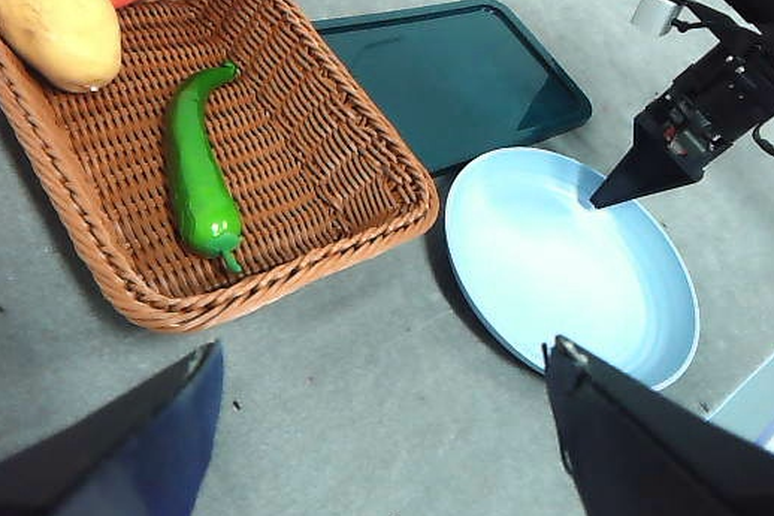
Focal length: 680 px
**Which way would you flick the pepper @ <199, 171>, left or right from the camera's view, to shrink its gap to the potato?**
left

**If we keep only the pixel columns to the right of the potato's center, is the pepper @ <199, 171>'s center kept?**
yes

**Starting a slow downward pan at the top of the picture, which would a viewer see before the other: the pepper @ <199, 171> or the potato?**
the potato

